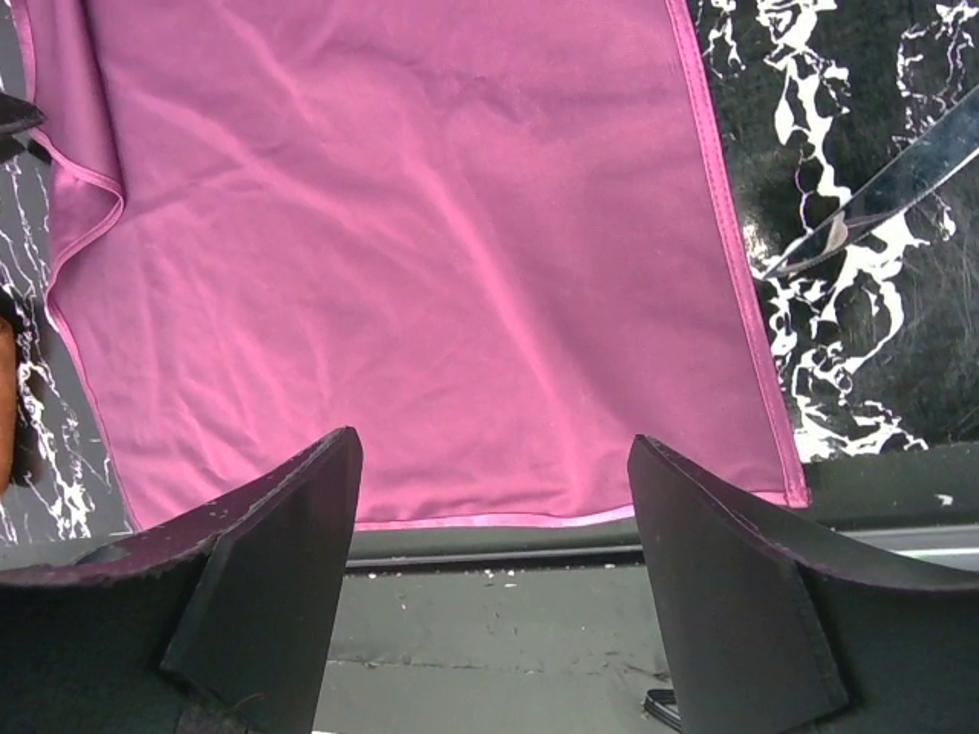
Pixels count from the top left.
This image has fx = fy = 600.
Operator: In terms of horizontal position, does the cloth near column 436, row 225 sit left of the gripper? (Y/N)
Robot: Y
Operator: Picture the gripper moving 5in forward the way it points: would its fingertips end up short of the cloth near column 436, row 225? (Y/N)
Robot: Y
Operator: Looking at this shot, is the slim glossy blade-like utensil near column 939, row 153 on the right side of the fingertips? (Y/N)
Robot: Y
